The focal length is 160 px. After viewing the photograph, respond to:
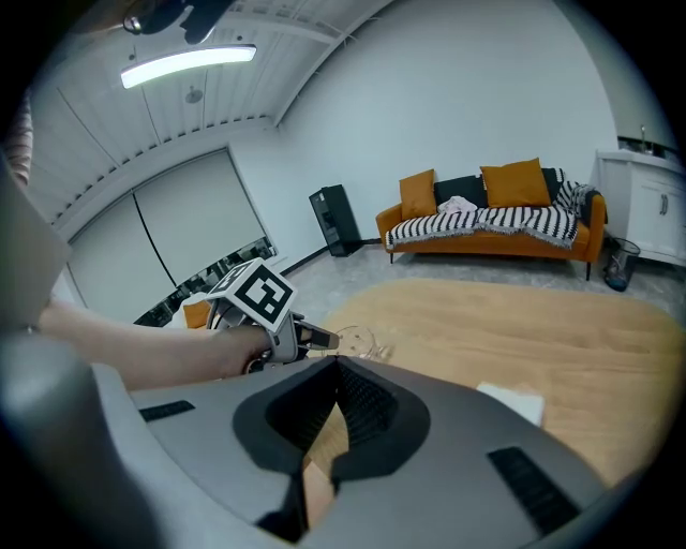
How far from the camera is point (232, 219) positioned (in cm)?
229.5

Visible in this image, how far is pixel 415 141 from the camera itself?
124.6 centimetres

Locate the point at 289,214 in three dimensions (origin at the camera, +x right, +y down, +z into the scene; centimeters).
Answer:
(-87.5, -111.7, 270.2)

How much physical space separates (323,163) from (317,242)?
142.8 centimetres

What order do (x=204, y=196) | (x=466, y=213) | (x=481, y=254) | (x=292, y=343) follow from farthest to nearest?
(x=204, y=196), (x=481, y=254), (x=466, y=213), (x=292, y=343)

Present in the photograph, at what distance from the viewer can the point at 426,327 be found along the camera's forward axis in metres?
0.310

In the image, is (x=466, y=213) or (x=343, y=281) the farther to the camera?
(x=343, y=281)

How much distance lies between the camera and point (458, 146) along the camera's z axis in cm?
101.5

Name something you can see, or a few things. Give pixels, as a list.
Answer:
- napkin (512, 405)

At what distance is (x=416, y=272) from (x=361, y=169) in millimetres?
1501

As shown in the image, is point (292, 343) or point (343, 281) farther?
point (343, 281)

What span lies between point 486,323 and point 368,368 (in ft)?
1.028

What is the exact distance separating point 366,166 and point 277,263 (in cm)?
203.5

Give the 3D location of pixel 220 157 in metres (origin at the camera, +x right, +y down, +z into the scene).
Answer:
(-1.980, -2.014, 1.961)

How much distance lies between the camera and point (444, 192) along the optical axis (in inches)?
50.40

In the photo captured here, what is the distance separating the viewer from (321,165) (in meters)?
2.240

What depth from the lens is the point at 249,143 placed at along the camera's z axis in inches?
80.70

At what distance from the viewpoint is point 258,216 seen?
2.483 m
